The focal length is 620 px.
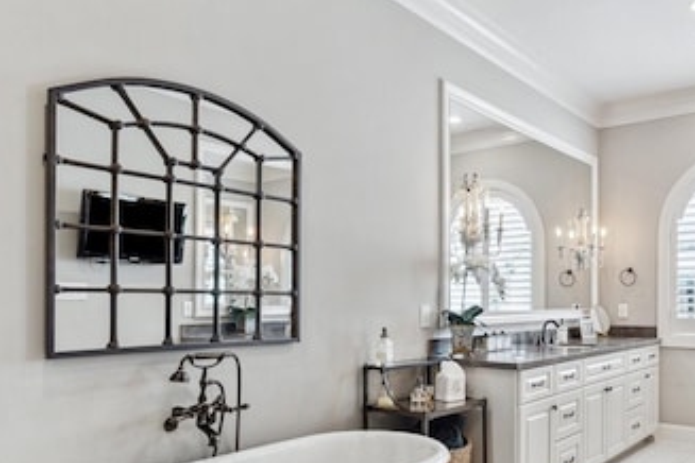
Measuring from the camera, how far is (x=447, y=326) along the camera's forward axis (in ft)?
11.5

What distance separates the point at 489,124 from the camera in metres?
4.09

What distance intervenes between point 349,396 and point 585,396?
1608 mm

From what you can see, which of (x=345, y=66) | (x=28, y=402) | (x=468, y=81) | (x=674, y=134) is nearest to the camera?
(x=28, y=402)

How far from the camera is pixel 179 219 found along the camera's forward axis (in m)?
2.55

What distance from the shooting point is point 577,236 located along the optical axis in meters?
4.88

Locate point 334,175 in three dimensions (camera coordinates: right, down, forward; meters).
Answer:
(-0.04, -0.26, 3.09)

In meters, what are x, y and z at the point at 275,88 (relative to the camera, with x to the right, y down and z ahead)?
(-0.29, -0.61, 2.91)

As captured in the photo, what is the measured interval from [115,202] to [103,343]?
48 cm

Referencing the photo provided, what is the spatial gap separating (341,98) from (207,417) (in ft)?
5.30

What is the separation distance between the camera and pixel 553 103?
476 centimetres

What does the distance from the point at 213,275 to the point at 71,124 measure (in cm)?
71

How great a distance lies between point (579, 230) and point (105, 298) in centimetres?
377

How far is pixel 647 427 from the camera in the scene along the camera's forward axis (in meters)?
4.39

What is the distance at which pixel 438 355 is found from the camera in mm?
3329

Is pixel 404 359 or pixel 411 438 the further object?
pixel 404 359

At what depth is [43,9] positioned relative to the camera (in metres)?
2.30

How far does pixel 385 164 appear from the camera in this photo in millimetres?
3351

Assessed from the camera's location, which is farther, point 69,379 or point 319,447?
point 319,447

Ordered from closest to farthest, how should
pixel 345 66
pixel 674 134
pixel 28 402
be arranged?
pixel 28 402
pixel 345 66
pixel 674 134

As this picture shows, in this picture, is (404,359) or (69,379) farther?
(404,359)

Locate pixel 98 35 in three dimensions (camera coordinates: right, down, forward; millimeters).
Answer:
(-813, -654, 2413)

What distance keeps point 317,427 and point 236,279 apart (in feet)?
2.60
